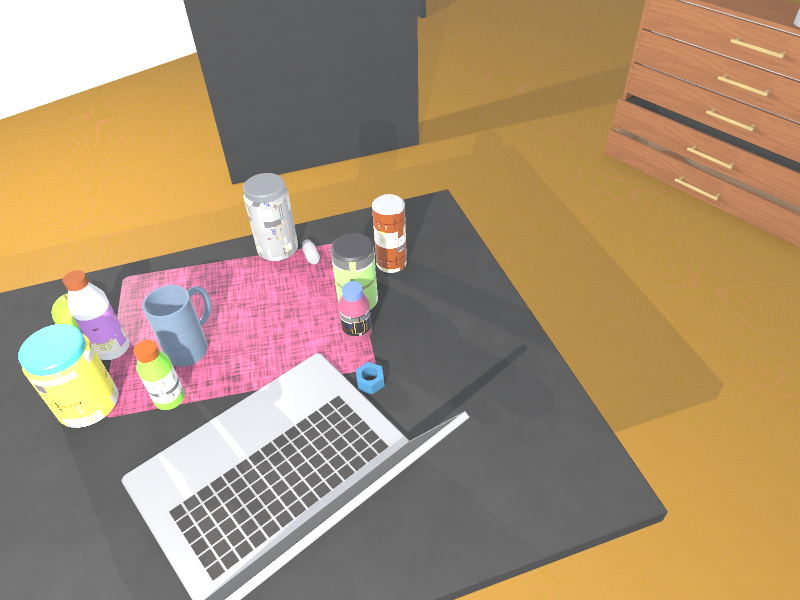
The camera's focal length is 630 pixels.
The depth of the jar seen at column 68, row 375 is 81 centimetres.
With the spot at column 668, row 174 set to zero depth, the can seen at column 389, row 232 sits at -127 centimetres.
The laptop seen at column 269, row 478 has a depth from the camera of 81 centimetres.
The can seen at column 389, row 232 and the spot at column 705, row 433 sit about 108 centimetres from each other.
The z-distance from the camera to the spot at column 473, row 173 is 243 centimetres.
